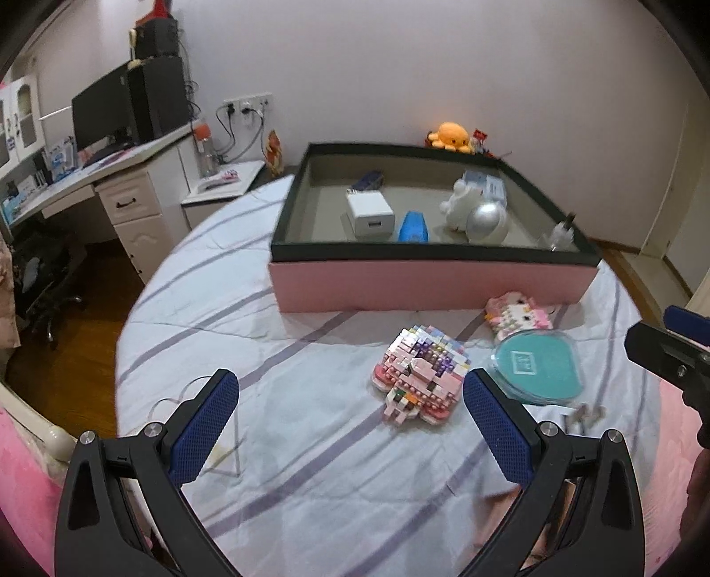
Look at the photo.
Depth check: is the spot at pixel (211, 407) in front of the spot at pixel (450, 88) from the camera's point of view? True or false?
True.

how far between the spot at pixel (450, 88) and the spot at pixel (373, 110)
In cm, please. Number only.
40.7

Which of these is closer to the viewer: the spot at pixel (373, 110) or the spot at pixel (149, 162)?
spot at pixel (149, 162)

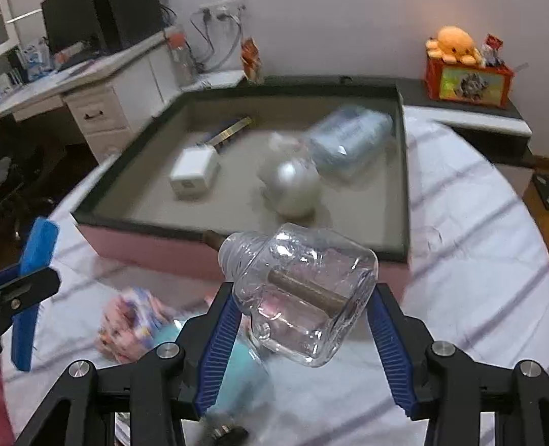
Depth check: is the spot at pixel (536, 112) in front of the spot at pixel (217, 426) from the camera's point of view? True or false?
False.

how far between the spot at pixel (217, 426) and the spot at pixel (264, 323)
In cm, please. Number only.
9.9

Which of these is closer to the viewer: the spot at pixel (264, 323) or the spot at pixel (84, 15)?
spot at pixel (264, 323)

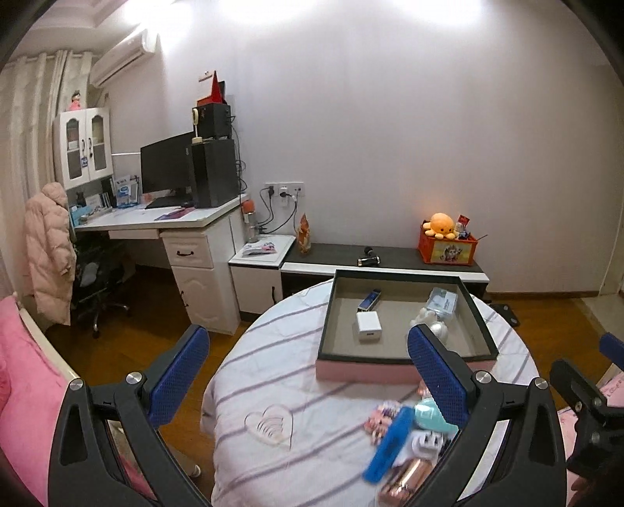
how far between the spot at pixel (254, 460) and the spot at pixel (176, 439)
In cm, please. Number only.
89.8

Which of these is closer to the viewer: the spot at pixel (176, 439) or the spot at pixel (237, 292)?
spot at pixel (176, 439)

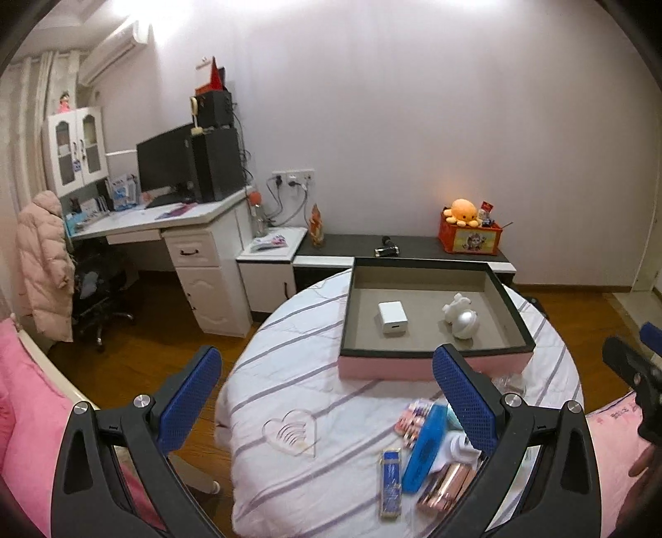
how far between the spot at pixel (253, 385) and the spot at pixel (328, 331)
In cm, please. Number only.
14.8

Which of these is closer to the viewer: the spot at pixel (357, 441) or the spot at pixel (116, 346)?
spot at pixel (357, 441)

